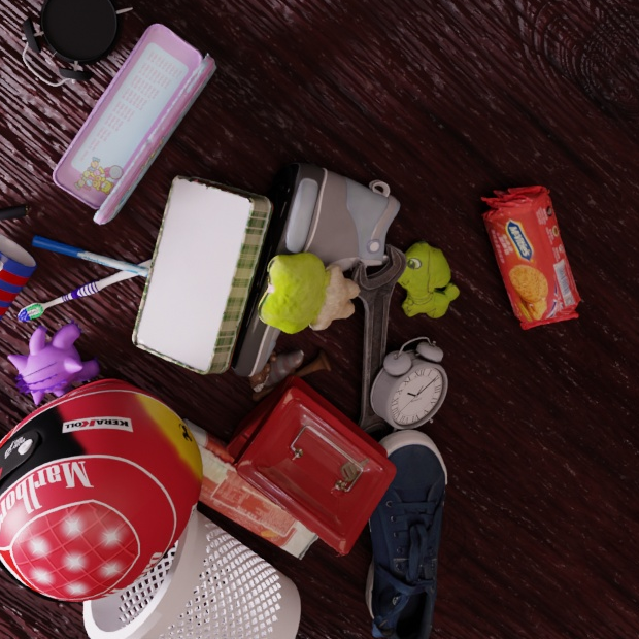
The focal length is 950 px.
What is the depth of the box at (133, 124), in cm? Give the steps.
Edge pixels: (187, 42), (78, 200)
Physical span ≈ 20.5 cm
Span in the image = sqrt((187 - 78)^2 + (200 - 42)^2) = 192 px
Distance from the camera = focal length * physical span / span in the image = 950 * 20.5 / 192 = 101.4 cm
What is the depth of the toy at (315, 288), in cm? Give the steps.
Edge pixels: (264, 292), (359, 292)
Physical span ≈ 10.2 cm
Span in the image = 359 - 264 = 95 px
Distance from the camera = focal length * physical span / span in the image = 950 * 10.2 / 95 = 102.0 cm
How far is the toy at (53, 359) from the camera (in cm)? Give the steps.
Edge pixels: (12, 365), (80, 329)
Physical span ≈ 8.8 cm
Span in the image = sqrt((80 - 12)^2 + (365 - 329)^2) = 77 px
Distance from the camera = focal length * physical span / span in the image = 950 * 8.8 / 77 = 108.6 cm
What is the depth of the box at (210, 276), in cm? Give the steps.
Edge pixels: (224, 184), (178, 365)
Physical span ≈ 20.7 cm
Span in the image = sqrt((224 - 178)^2 + (365 - 184)^2) = 187 px
Distance from the camera = focal length * physical span / span in the image = 950 * 20.7 / 187 = 105.2 cm
